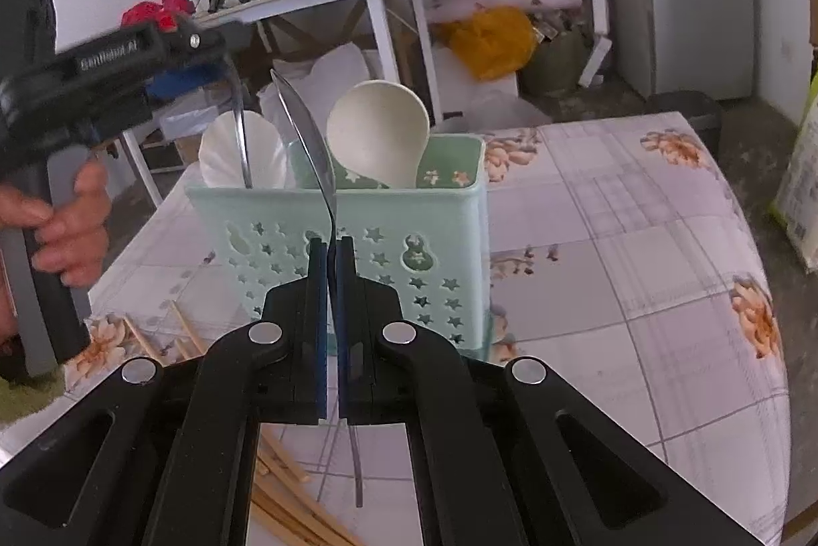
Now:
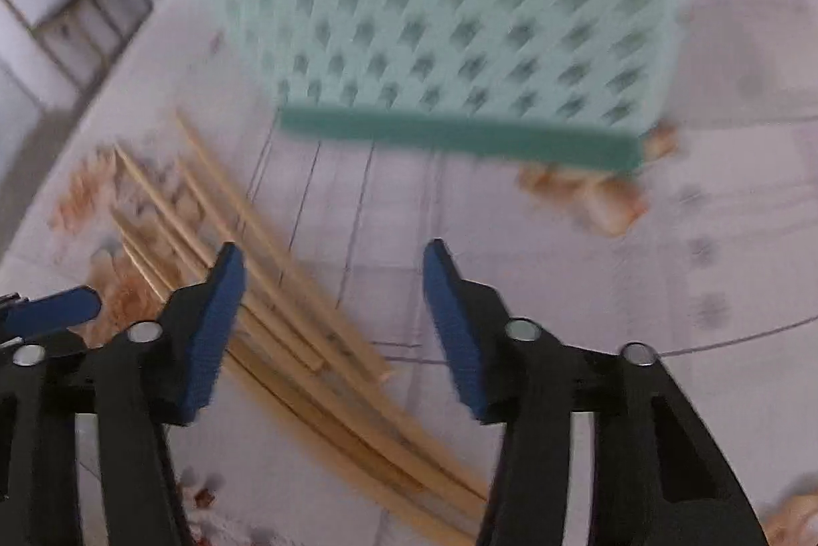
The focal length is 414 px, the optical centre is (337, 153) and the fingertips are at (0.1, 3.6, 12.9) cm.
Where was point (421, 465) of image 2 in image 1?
[324, 529]
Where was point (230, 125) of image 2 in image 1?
[217, 323]
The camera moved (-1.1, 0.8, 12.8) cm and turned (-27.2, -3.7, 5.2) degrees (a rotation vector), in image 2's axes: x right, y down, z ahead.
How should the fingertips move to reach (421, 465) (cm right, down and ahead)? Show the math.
Match in image 1: (324, 529)
Lens distortion: too large to triangulate
Depth ≈ 11.2 cm
Right of the camera ≈ 2.9 cm
Down from the camera ≈ 10.9 cm
Offset = (right, down, depth) - fingertips = (2.9, 10.9, 11.2) - (0.1, 3.6, 12.9) = (2.8, 7.3, -1.7) cm
Between the fingers? no
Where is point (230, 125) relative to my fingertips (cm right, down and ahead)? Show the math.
Match in image 1: (217, 323)
Lens distortion: too large to triangulate
Depth ≈ 26.2 cm
Right of the camera ≈ -7.0 cm
Down from the camera ≈ -1.8 cm
Offset = (right, down, depth) - fingertips = (-7.0, -1.8, 26.2) - (0.1, 3.6, 12.9) = (-7.1, -5.4, 13.3) cm
Between the fingers? no
